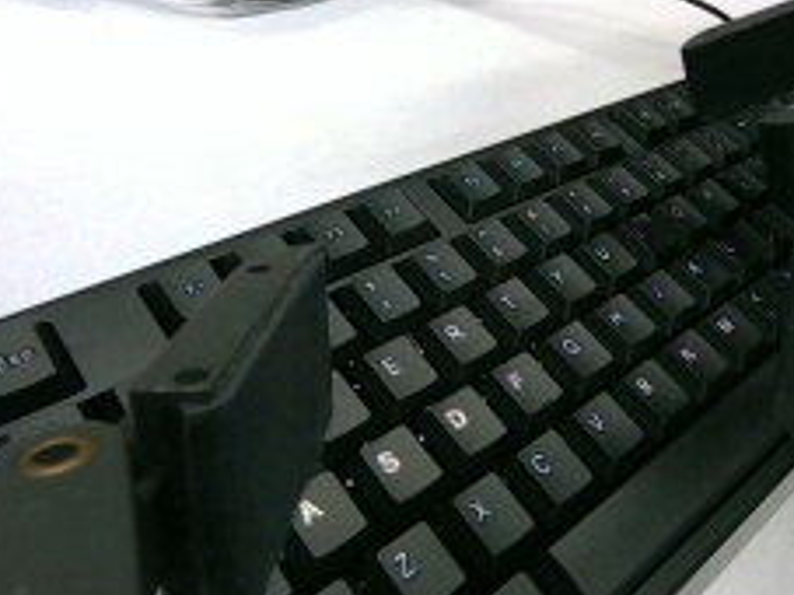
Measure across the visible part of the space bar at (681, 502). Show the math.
Actual size ≈ 1.6 cm
Edge pixels: (649, 467), (701, 524)
Size in pixels = √((701 − 649)² + (524 − 467)²) = 77 px
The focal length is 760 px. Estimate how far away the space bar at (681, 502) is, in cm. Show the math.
Depth = focal length × actual size ÷ size in pixels = 760 × 1.6 ÷ 77 = 15.8 cm
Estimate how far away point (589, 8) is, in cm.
38.0
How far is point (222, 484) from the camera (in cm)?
6.9
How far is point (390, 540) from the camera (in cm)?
15.0
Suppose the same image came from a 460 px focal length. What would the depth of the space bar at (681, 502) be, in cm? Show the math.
Depth = focal length × actual size ÷ size in pixels = 460 × 1.6 ÷ 77 = 9.6 cm
